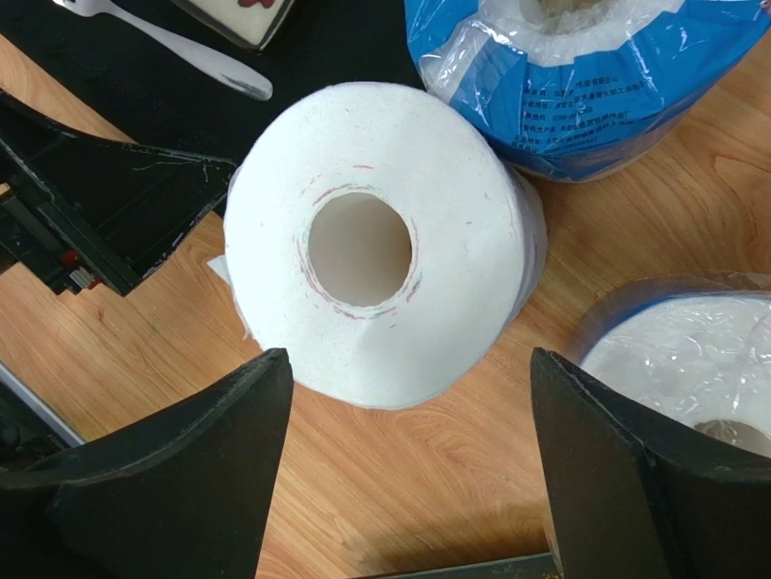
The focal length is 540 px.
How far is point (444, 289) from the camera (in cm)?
17.4
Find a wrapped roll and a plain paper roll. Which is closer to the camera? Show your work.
Wrapped roll: at (760, 375), depth ≈ 15.9 cm
Plain paper roll: at (384, 237), depth ≈ 19.3 cm
Comparison: 15.9 < 19.3
Closer to the camera: wrapped roll
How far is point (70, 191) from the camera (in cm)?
21.5
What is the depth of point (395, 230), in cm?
19.1
